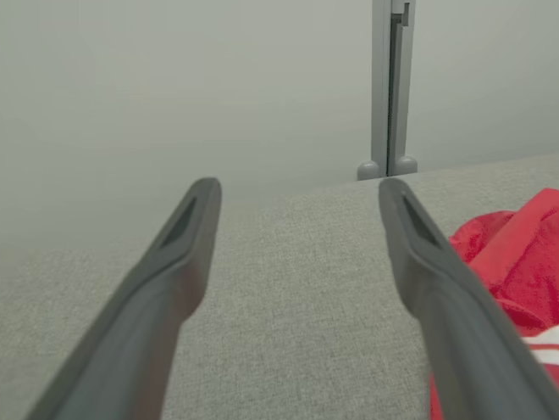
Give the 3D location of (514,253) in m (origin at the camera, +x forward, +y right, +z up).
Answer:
(0.221, 0.128, -0.024)

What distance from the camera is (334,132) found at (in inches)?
26.55

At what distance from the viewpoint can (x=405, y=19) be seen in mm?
592

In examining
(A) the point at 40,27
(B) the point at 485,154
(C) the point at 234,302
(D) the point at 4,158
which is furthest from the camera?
(B) the point at 485,154

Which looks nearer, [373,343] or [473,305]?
[473,305]

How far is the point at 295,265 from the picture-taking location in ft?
1.02

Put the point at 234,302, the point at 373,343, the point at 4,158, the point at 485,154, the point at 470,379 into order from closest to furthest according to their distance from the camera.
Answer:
the point at 470,379
the point at 373,343
the point at 234,302
the point at 4,158
the point at 485,154

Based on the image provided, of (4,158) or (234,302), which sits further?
(4,158)

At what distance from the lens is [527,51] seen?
2.077ft

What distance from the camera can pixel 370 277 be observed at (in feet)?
0.95

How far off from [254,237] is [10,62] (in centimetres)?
46.7

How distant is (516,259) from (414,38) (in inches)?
19.33

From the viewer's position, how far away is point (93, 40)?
565 millimetres

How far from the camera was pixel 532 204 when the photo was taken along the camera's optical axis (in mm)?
239

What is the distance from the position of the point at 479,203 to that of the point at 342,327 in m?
0.18

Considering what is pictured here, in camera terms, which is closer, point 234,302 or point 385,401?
point 385,401

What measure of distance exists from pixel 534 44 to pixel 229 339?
26.68 inches

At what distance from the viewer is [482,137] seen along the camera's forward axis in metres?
0.71

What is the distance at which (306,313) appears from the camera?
268 millimetres

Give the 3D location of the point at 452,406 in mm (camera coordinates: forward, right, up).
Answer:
(65, 27, -30)

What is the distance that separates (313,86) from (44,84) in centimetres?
38.5

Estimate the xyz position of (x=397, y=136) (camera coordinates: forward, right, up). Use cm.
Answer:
(69.4, 20.3, 12.6)

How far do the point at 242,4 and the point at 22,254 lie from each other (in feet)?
1.34
